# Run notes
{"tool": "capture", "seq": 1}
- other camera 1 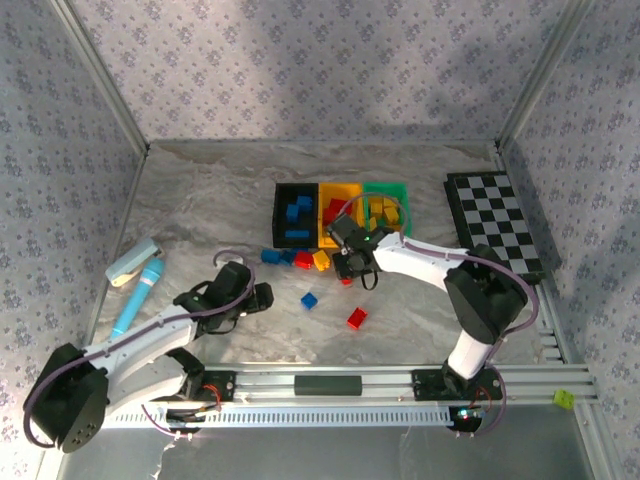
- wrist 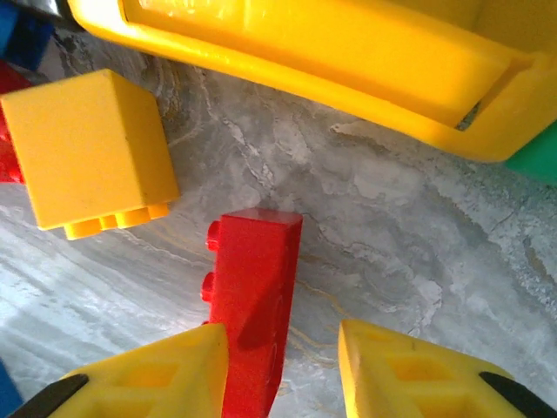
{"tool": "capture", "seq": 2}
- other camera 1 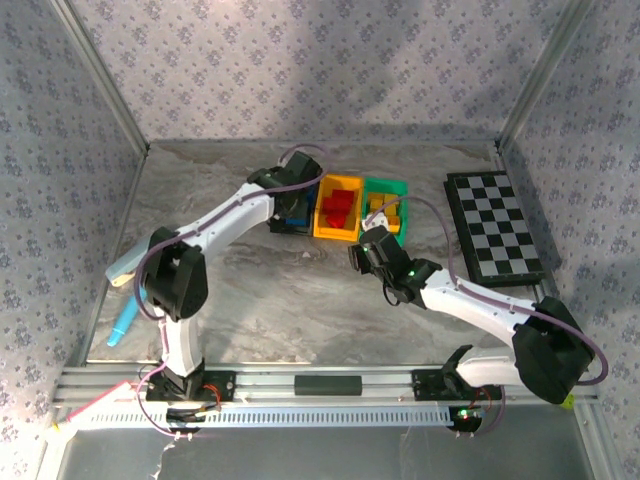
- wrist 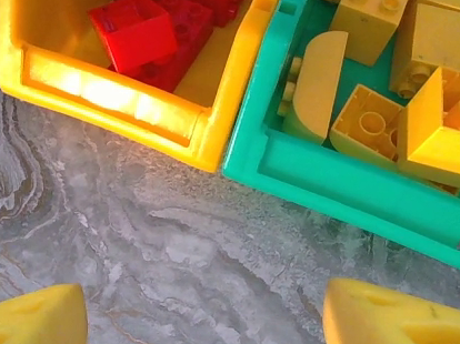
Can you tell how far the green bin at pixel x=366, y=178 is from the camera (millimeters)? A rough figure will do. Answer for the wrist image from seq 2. about 179 mm
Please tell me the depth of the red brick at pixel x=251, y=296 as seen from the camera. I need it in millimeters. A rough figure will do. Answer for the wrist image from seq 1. about 97 mm
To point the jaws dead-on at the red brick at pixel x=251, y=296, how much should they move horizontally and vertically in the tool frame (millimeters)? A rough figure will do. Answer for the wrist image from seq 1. left 9 mm, up 8 mm
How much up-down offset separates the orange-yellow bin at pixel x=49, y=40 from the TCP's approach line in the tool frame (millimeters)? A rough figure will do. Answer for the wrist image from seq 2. up 21 mm
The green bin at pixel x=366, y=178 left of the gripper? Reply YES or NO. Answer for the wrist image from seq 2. NO
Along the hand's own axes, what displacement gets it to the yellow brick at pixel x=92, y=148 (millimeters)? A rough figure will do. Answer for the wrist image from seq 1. left 52 mm, up 48 mm, forward 21 mm
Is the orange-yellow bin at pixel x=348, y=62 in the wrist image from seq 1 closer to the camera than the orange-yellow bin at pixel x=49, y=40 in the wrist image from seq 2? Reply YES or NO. YES
